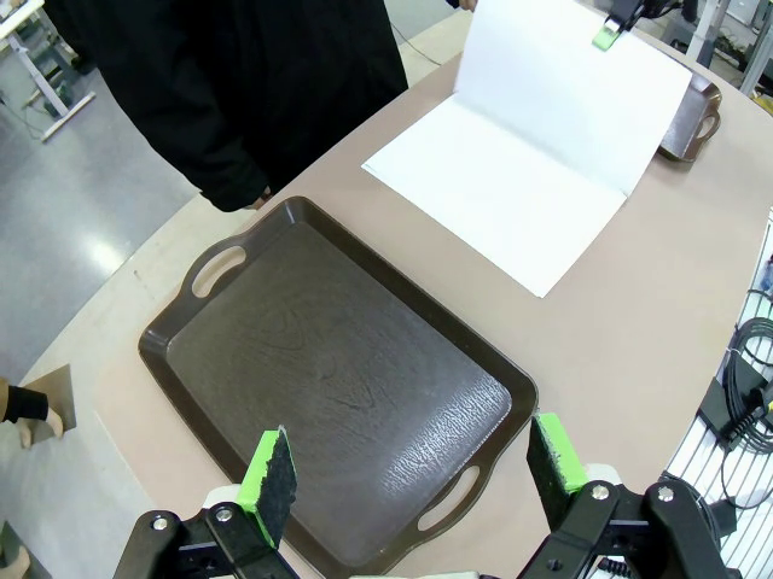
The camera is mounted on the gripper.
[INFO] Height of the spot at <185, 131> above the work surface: 113 mm
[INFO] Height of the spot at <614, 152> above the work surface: 49 mm
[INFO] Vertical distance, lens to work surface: 457 mm
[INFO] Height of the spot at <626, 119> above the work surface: 95 mm
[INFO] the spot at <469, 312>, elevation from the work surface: 0 mm
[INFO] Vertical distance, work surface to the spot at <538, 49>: 124 mm
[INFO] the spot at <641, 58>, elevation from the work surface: 163 mm
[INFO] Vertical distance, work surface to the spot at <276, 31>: 156 mm
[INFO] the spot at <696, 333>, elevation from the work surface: 0 mm
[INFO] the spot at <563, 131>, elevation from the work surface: 39 mm
